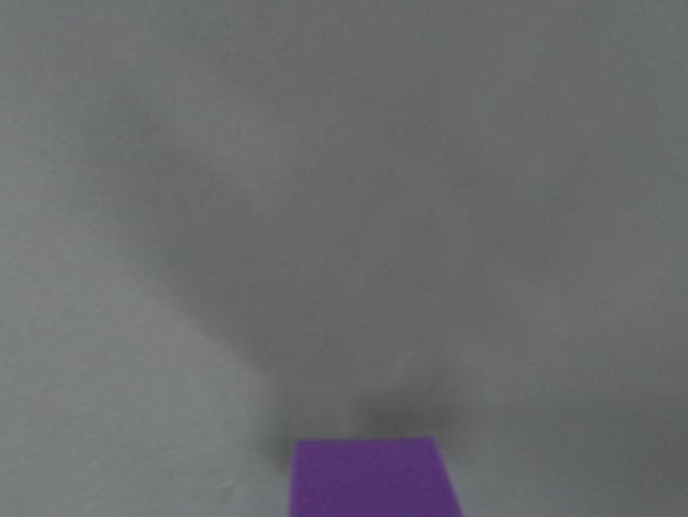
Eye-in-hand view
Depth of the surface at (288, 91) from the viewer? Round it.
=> 18 centimeters
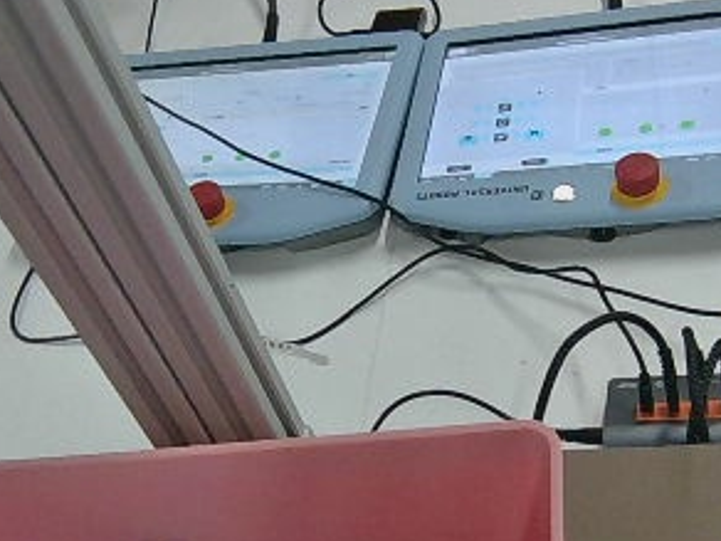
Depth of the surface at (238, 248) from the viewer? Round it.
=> 84 centimeters
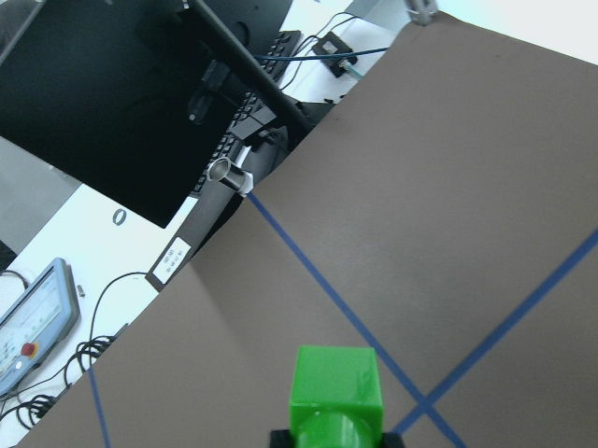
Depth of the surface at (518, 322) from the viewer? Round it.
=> 42 centimeters
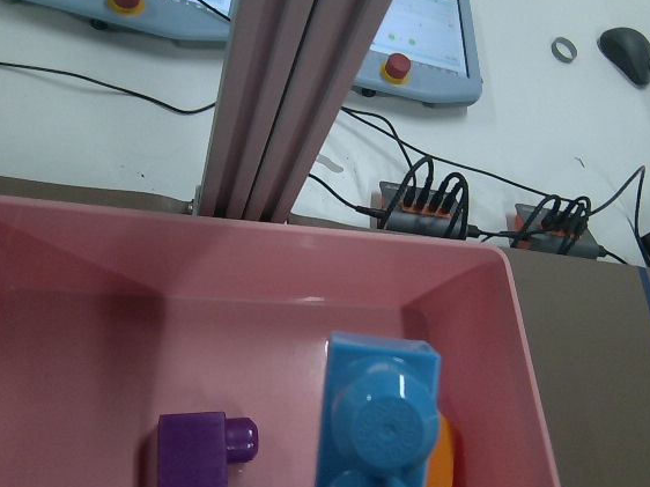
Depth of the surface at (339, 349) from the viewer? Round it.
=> 16 centimeters
